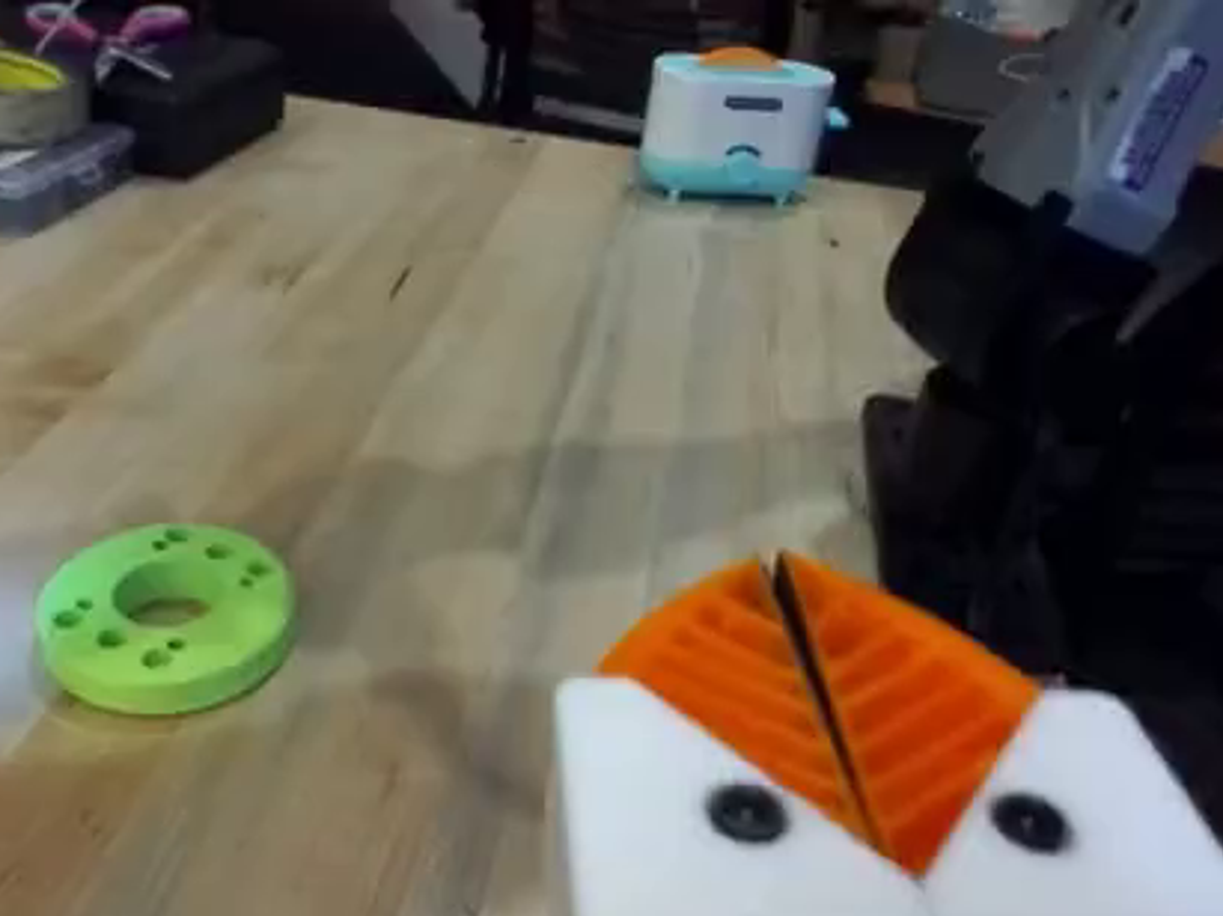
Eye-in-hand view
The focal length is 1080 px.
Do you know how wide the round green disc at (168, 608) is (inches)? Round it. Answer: approx. 3 inches
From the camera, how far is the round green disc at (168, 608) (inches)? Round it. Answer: approx. 16 inches
